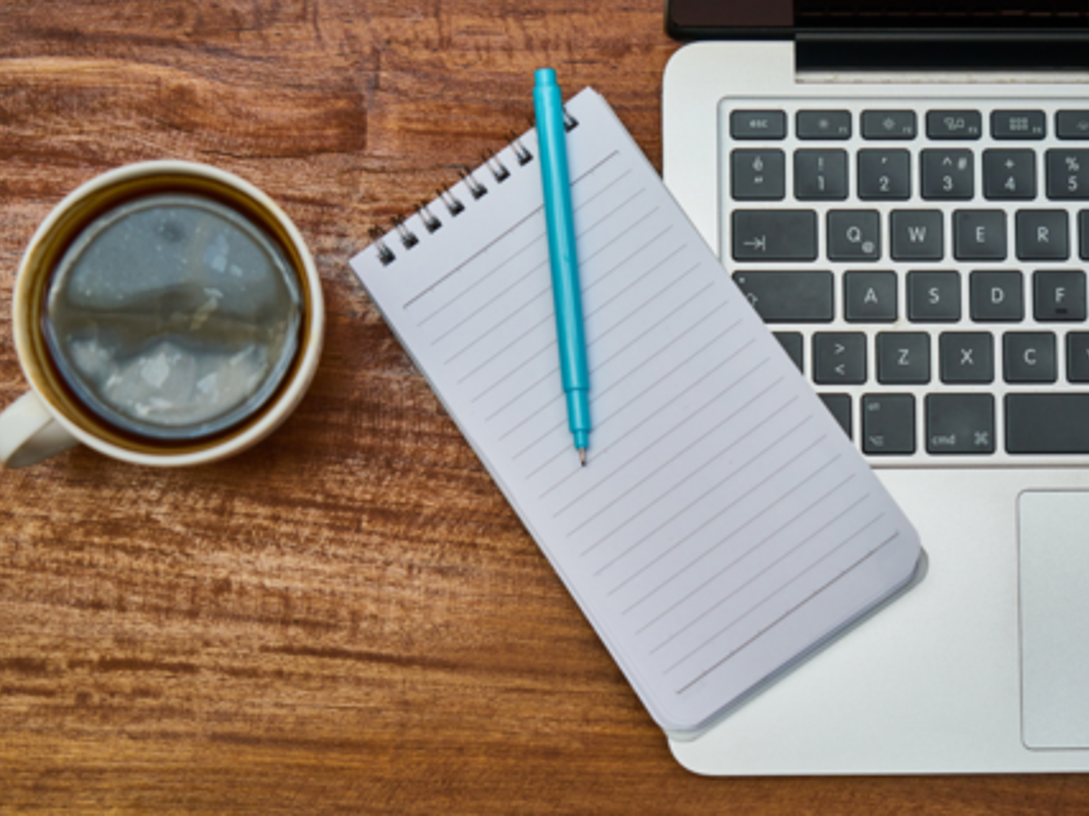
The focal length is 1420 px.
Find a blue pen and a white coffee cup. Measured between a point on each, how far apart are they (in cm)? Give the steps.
Blue pen: at (562, 253), depth: about 43.1 cm
White coffee cup: at (57, 399), depth: about 40.2 cm
Difference in the image plane: about 14.7 cm
Depth difference = 43.1 - 40.2 = 2.9 cm
Distance = sqrt(difference in the image plane^2 + depth difference^2) = sqrt(14.7^2 + 2.9^2) = 15.0 cm
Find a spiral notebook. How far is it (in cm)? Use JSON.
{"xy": [674, 422], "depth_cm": 43.5}
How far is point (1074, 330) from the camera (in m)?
0.44
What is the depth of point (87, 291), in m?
0.42
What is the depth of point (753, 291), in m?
0.44
